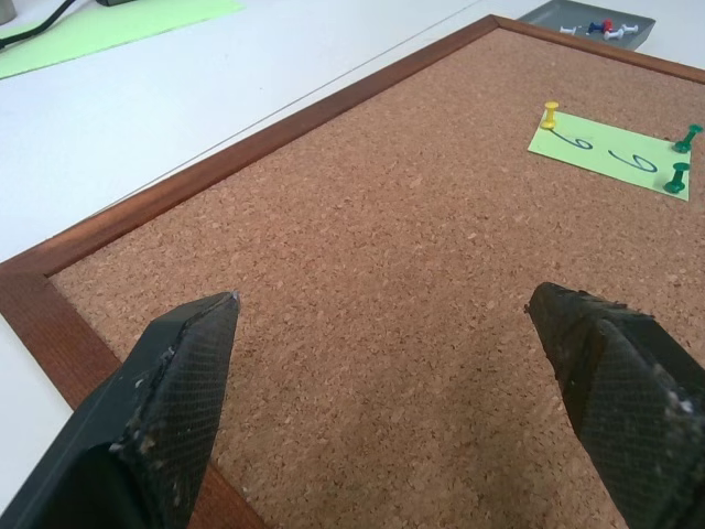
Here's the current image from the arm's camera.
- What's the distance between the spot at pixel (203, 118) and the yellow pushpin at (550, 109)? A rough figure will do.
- My estimate is 200 mm.
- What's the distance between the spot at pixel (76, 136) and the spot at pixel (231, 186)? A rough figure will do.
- My estimate is 114 mm.
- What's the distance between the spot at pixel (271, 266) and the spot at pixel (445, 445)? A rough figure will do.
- My estimate is 90 mm.
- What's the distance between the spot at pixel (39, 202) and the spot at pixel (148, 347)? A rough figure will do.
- My estimate is 180 mm.
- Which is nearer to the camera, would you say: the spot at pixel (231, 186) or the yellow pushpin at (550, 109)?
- Pretty sure it's the spot at pixel (231, 186).
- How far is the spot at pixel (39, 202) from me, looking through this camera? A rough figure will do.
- The spot at pixel (39, 202) sits about 203 mm away.
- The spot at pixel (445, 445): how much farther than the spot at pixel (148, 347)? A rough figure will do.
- Looks like 52 mm.
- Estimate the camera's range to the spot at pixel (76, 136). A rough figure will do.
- It's about 243 mm away.
